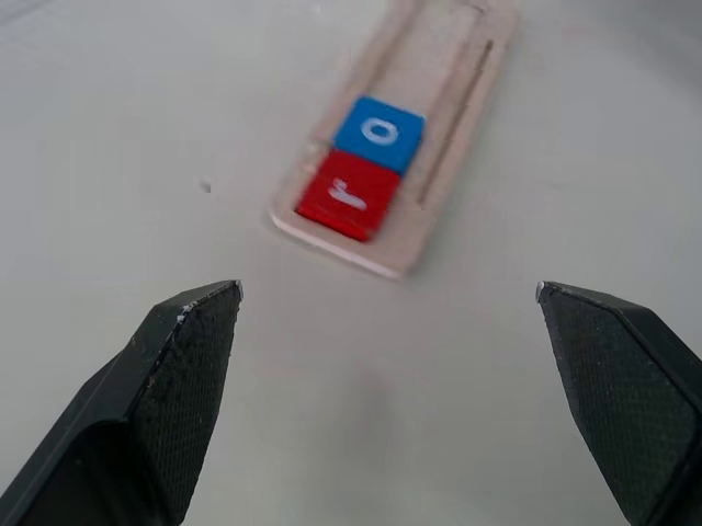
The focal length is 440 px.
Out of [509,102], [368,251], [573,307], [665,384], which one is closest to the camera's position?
[665,384]

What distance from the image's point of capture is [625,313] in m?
0.073

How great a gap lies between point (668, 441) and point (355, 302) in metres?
0.097

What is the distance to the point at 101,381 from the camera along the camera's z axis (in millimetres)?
62

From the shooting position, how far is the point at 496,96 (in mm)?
197

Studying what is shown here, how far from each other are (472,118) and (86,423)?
0.181 m

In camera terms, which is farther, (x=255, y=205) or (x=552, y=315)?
(x=255, y=205)

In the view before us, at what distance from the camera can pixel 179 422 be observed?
0.068 m

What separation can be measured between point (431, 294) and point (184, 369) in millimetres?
97

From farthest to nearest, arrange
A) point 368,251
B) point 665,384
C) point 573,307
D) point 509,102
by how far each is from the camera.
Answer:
1. point 509,102
2. point 368,251
3. point 573,307
4. point 665,384

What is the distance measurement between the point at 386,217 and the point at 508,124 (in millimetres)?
76

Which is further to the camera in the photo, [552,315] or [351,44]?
[351,44]

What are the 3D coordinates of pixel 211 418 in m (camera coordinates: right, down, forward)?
(-0.026, 0.029, 0.080)

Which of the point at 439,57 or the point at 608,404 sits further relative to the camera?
the point at 439,57

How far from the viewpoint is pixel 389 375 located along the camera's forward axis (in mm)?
136

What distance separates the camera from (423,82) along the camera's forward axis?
0.198 meters

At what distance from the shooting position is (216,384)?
0.084 meters

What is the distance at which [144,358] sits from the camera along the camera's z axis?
6.4 centimetres

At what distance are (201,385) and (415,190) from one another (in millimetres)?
118

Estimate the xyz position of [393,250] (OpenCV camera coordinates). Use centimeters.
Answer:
(1.5, -0.5, 15.6)

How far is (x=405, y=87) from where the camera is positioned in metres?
0.196

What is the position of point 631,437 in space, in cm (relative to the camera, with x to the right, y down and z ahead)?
(4.5, 2.8, 6.8)

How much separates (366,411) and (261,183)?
0.292ft
